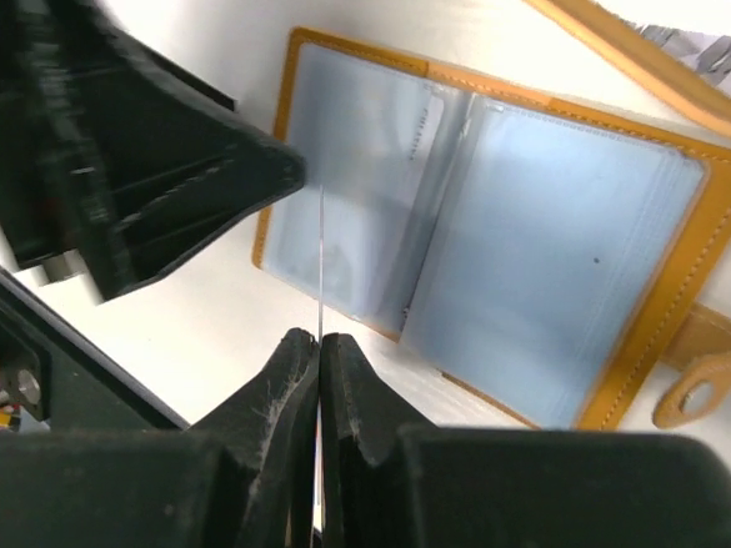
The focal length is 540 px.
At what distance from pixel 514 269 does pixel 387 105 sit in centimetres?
7.2

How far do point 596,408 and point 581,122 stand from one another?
0.089m

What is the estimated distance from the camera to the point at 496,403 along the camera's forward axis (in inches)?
7.85

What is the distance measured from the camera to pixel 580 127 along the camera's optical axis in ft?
0.537

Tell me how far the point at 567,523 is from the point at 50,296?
41.4 centimetres

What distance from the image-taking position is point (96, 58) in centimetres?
12.9

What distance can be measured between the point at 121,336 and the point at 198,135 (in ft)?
0.719

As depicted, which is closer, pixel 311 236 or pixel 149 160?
pixel 149 160

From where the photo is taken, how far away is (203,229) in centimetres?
16.9

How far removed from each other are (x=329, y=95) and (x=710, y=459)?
7.54 inches

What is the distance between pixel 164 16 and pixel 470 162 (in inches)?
6.51

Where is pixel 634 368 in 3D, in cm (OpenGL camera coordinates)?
(8.2, -2.9, -16.9)

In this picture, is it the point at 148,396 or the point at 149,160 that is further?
the point at 148,396

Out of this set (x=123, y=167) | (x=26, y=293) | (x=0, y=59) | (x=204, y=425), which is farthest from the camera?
(x=26, y=293)

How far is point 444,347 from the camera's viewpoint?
196mm

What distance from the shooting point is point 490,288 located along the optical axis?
18.2cm

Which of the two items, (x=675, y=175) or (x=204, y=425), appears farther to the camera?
(x=675, y=175)

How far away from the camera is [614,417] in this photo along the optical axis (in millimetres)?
175

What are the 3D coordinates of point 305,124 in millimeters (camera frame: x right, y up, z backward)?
(-24, 59, -213)

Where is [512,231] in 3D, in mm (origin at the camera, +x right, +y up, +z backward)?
(47, 14, -177)

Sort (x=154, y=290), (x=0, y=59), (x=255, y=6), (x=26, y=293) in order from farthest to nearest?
(x=26, y=293) → (x=154, y=290) → (x=255, y=6) → (x=0, y=59)

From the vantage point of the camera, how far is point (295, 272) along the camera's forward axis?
0.230 m

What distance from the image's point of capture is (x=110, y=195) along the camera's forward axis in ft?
0.468
